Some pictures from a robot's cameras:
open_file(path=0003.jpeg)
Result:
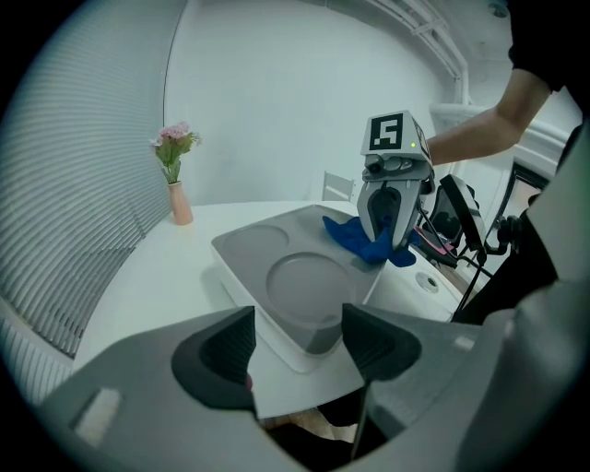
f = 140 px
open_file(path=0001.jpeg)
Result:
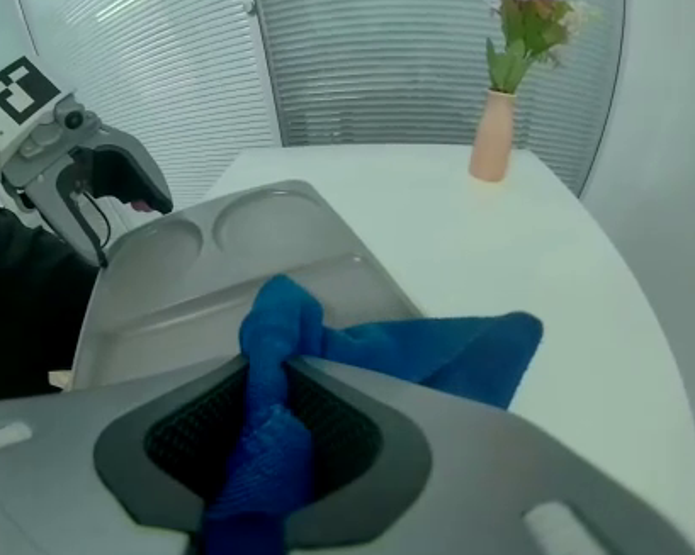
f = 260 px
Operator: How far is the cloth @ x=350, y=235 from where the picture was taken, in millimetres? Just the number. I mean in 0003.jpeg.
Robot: 196
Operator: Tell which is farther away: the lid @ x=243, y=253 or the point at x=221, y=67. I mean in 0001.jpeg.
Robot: point at x=221, y=67
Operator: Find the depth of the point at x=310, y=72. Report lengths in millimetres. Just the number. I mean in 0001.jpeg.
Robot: 586
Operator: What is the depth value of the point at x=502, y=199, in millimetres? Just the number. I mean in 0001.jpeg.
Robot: 339
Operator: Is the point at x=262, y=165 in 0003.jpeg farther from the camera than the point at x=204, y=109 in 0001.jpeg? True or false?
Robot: True.
